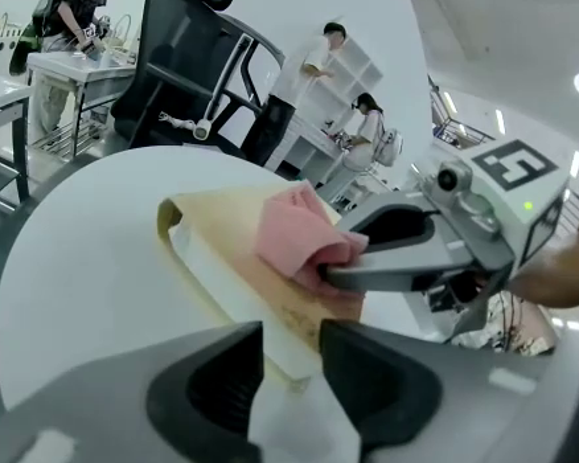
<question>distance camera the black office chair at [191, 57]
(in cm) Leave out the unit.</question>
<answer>73</answer>
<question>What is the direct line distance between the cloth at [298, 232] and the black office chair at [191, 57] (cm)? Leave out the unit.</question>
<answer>117</answer>
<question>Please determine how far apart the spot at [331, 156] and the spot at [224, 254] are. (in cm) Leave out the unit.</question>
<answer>258</answer>
